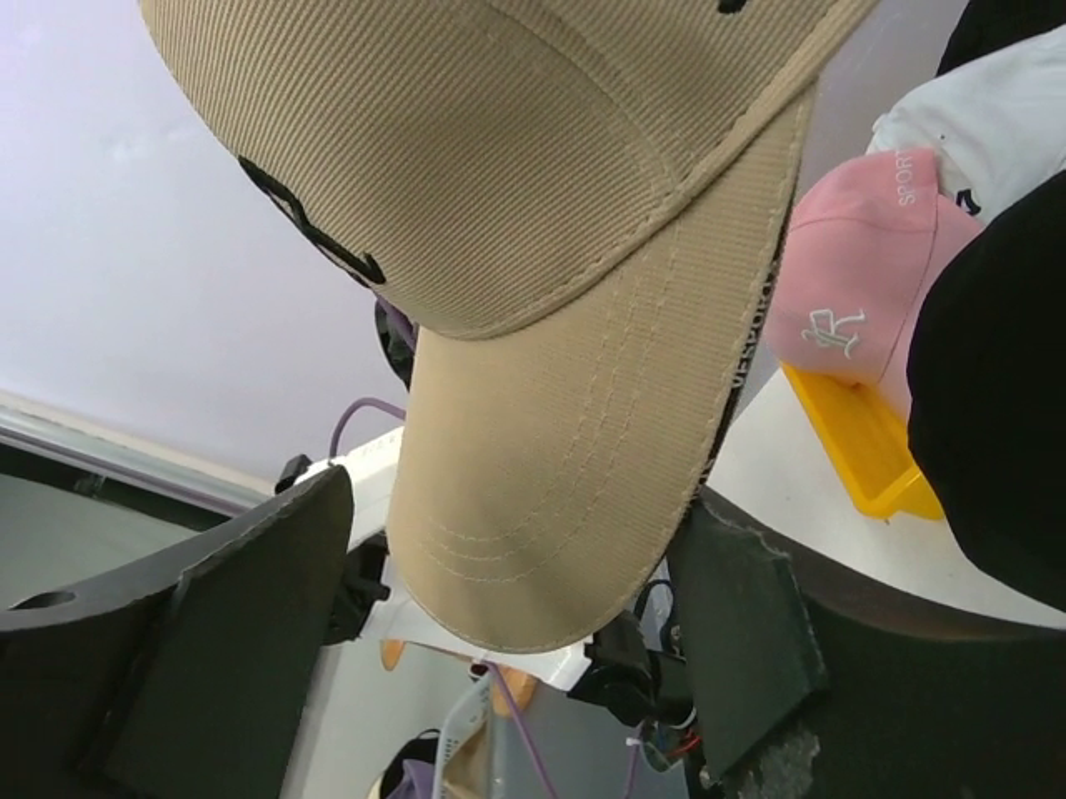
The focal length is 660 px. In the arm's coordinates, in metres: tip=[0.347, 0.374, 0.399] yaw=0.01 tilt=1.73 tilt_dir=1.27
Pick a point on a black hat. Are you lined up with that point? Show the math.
Black hat: pixel (986, 431)
Where the gripper would land, going straight down: (505, 481)
Error right in the picture: about 0.054 m
Error up in the picture: about 0.059 m
Picture right, in the arm's axes = (cos(yaw), sin(yaw)) = (cos(0.01), sin(0.01)) = (1.000, 0.010)
Picture up, in the arm's axes = (-sin(yaw), cos(yaw)) = (-0.010, 1.000)
Move = error right * picture right + error up * picture up = 0.054 * (1.000, 0.010) + 0.059 * (-0.010, 1.000) = (0.053, 0.060) m
New position = tip + move = (0.347, 0.374) + (0.053, 0.060) = (0.400, 0.434) m
Length of the move = sqrt(0.053^2 + 0.060^2) = 0.080 m
Lined up (within 0.02 m)? 0.080 >= 0.02, so no
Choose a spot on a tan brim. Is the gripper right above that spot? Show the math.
Tan brim: pixel (557, 436)
Where the gripper would land, going straight down: (505, 481)
Error right in the picture: about 0.023 m
Error up in the picture: about -0.011 m, ignoring height (the point only appears above the landing spot because of the viewpoint)
Picture right, in the arm's axes = (cos(yaw), sin(yaw)) = (cos(0.01), sin(0.01)) = (1.000, 0.010)
Picture up, in the arm's axes = (-sin(yaw), cos(yaw)) = (-0.010, 1.000)
Move = error right * picture right + error up * picture up = 0.023 * (1.000, 0.010) + (-0.011) * (-0.010, 1.000) = (0.023, -0.011) m
New position = tip + move = (0.347, 0.374) + (0.023, -0.011) = (0.370, 0.363) m
Length of the move = sqrt(0.023^2 + (-0.011)^2) = 0.025 m
Lined up (within 0.02 m)? 0.025 >= 0.02, so no
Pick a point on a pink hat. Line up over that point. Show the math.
Pink hat: pixel (875, 233)
Where the gripper would land, going straight down: (505, 481)
Error right in the picture: about 0.087 m
Error up in the picture: about 0.340 m
Picture right, in the arm's axes = (cos(yaw), sin(yaw)) = (cos(0.01), sin(0.01)) = (1.000, 0.010)
Picture up, in the arm's axes = (-sin(yaw), cos(yaw)) = (-0.010, 1.000)
Move = error right * picture right + error up * picture up = 0.087 * (1.000, 0.010) + 0.340 * (-0.010, 1.000) = (0.084, 0.341) m
New position = tip + move = (0.347, 0.374) + (0.084, 0.341) = (0.431, 0.715) m
Length of the move = sqrt(0.084^2 + 0.341^2) = 0.351 m
Lined up to begin with (within 0.02 m)? 0.351 >= 0.02, so no
